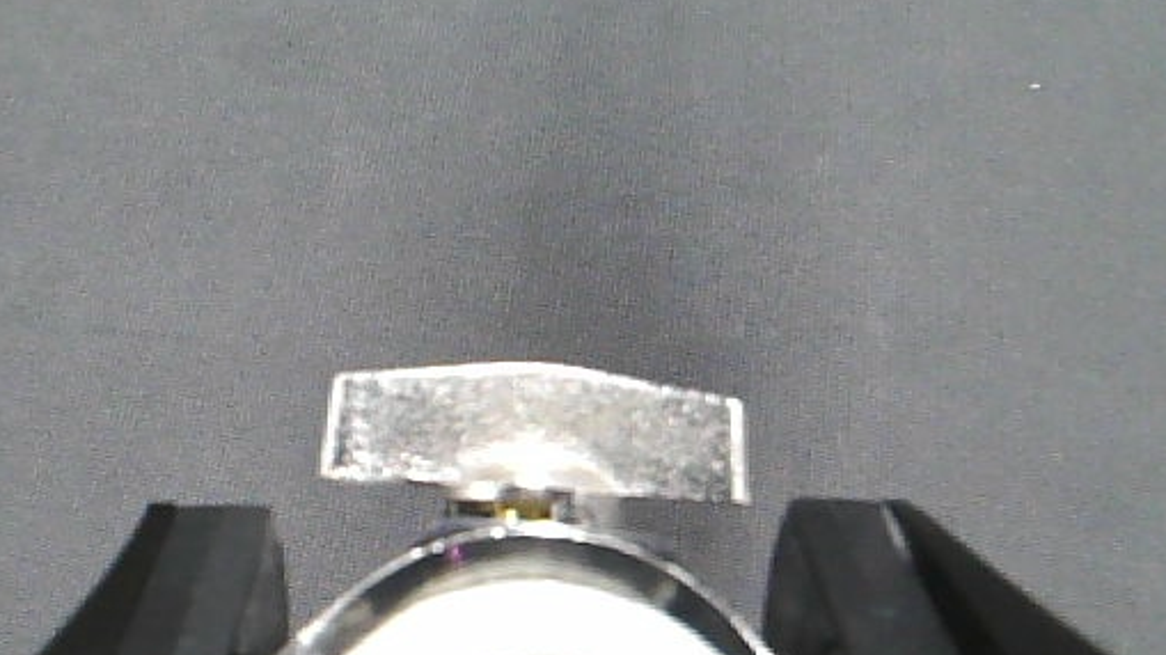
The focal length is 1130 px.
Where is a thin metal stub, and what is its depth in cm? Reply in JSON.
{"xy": [489, 431], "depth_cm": 13.0}
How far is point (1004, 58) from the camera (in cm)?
50.2
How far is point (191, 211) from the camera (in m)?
0.45
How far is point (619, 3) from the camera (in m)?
0.50
